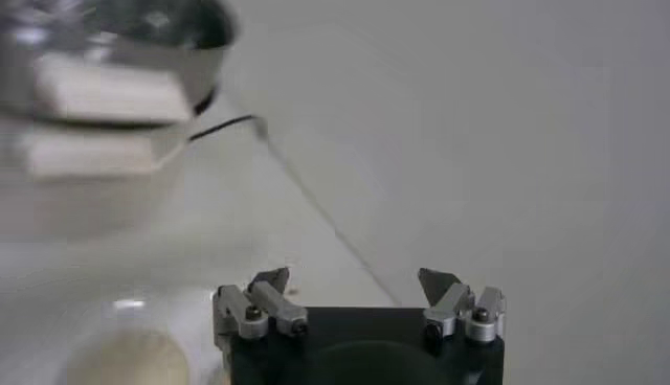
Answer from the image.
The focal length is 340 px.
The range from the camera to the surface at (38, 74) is 20 centimetres.
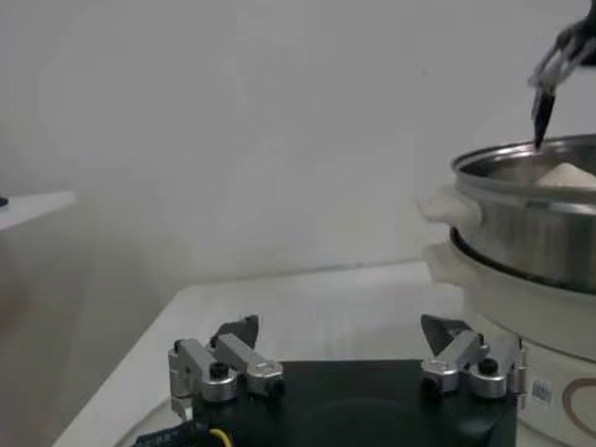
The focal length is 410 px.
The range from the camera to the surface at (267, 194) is 72 centimetres.
